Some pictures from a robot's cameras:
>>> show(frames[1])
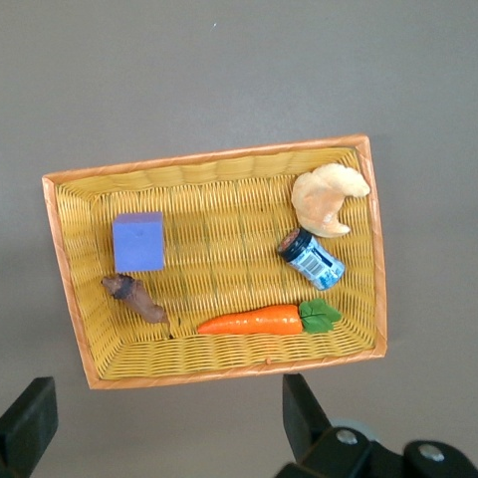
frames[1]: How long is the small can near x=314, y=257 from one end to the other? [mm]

Around 85 mm

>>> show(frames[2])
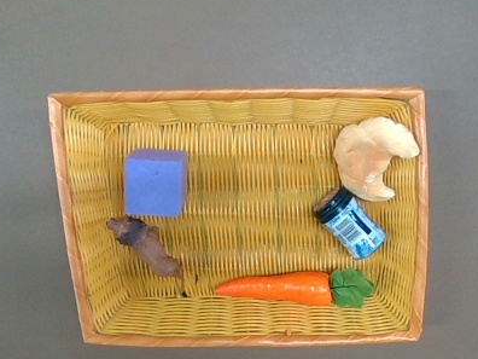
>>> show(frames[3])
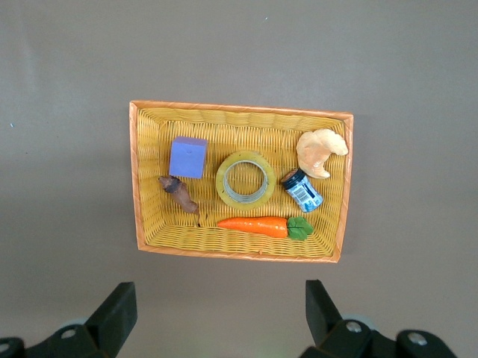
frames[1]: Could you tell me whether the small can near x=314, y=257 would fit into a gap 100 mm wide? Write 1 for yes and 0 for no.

1

